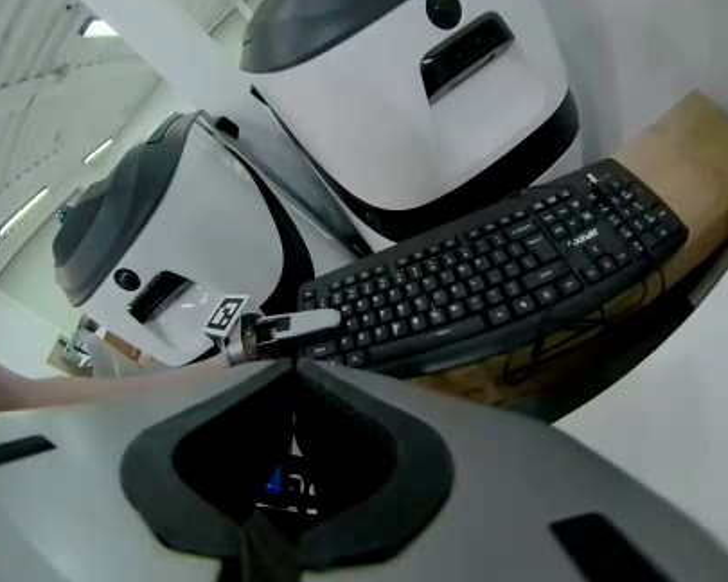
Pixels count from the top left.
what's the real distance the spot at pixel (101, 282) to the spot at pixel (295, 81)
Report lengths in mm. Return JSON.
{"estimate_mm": 510}
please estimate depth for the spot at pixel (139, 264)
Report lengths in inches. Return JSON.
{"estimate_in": 15.2}
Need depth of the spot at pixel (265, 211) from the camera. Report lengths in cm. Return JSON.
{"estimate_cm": 55.0}
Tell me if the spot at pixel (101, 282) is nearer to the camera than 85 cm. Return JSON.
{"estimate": true}
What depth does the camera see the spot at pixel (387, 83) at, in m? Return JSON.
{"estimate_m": 0.293}
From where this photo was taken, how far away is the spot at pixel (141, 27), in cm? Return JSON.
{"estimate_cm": 45.8}
